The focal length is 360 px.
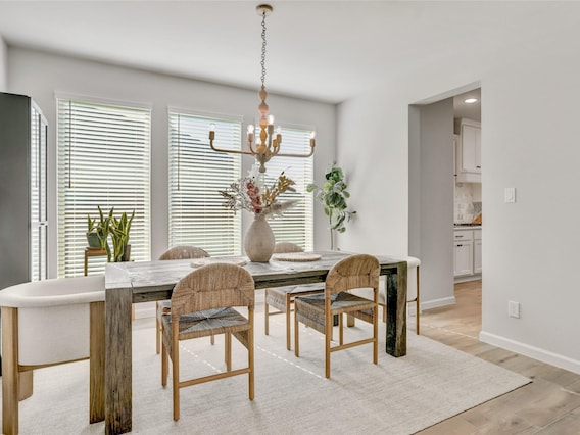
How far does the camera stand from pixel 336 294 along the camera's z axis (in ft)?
9.57

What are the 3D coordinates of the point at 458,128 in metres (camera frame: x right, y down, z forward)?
(2.76, -1.46, 5.85)

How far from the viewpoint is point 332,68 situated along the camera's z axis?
3872 millimetres

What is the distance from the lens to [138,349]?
121 inches

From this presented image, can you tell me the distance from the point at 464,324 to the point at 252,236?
2.40m

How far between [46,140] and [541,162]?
14.0 ft

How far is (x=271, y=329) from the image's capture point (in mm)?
3543

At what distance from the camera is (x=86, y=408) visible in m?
2.15

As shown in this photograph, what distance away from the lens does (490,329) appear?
312cm

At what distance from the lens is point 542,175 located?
107 inches

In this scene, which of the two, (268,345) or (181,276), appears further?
(268,345)

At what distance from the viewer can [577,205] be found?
2.50 m

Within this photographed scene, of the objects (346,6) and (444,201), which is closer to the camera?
(346,6)

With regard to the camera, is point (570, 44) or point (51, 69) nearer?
point (570, 44)

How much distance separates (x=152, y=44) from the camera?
333 centimetres

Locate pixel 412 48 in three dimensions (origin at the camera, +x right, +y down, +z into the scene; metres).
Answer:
(1.14, -1.58, 3.36)

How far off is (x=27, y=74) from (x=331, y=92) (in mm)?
3225

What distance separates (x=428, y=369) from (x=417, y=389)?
1.13 ft

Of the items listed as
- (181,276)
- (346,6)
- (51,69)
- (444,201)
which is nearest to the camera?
(181,276)

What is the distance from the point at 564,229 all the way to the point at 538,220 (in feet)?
0.62

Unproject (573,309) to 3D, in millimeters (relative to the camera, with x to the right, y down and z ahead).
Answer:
(2031, 662, 2543)

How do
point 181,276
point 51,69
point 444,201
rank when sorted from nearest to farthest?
point 181,276 < point 51,69 < point 444,201

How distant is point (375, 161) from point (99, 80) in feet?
10.3
